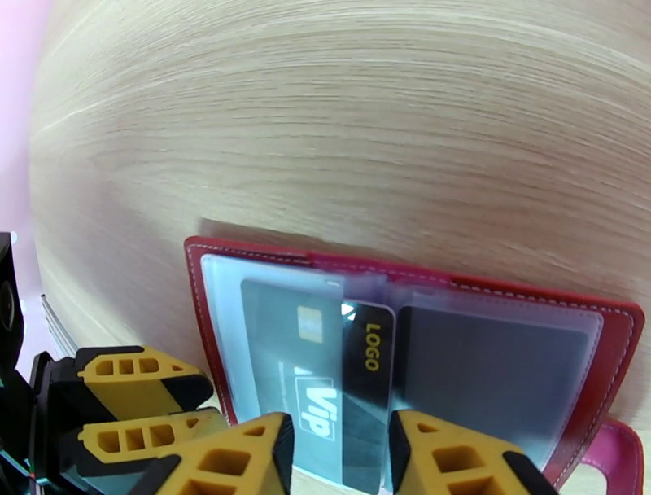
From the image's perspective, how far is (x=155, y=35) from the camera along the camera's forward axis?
12.1cm

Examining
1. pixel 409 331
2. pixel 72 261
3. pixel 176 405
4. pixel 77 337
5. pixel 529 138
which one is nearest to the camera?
pixel 529 138

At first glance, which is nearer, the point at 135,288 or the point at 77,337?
the point at 135,288

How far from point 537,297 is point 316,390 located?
0.075 meters

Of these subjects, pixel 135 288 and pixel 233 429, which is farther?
pixel 135 288

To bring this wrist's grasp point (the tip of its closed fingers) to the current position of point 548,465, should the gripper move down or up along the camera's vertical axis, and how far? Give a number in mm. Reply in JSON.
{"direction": "down", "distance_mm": 21}

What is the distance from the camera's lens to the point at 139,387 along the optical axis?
0.415 ft

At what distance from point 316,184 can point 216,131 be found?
48mm

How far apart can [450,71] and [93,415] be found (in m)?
0.198

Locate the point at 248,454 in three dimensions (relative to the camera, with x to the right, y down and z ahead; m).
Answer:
(-0.021, 0.046, 0.067)

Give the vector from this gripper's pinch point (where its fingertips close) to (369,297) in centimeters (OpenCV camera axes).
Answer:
(0.6, -3.8, 0.2)

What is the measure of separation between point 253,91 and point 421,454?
0.117 metres

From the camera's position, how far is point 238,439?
0.235 ft

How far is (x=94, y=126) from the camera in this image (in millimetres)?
169

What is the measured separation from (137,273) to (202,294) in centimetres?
7.3

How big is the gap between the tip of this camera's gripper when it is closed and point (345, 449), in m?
0.029

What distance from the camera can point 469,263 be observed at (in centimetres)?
8.5

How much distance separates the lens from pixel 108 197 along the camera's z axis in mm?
172

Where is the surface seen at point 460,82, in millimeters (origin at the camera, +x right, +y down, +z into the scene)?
(31, -43, 74)

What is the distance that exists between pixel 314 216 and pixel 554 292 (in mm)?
73

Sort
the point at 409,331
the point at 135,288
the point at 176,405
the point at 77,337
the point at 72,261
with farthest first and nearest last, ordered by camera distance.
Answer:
the point at 77,337, the point at 72,261, the point at 135,288, the point at 176,405, the point at 409,331

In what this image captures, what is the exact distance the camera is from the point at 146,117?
0.445ft

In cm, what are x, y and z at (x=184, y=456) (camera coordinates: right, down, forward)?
(-3.5, 4.6, 6.2)

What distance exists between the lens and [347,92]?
0.291 feet

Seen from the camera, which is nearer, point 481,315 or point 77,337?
point 481,315

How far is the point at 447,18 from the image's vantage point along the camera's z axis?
69 mm

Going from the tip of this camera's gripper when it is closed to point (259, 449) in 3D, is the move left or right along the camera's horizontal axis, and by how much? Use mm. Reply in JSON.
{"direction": "left", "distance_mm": 21}
